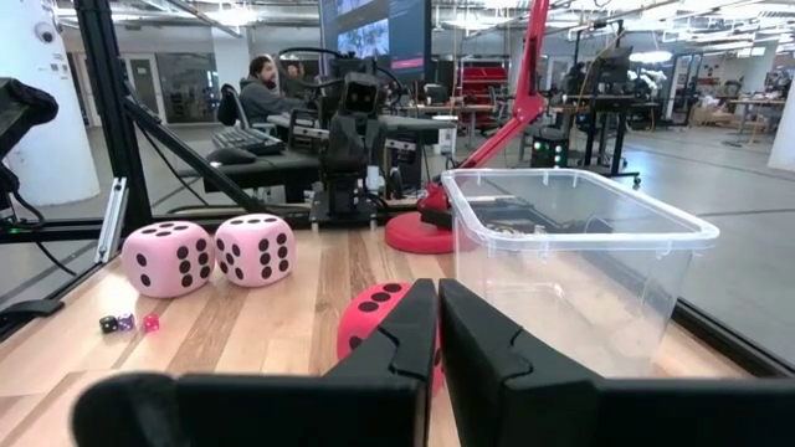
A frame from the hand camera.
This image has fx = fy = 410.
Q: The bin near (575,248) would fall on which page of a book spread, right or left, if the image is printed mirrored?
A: left
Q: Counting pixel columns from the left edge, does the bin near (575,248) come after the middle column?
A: yes
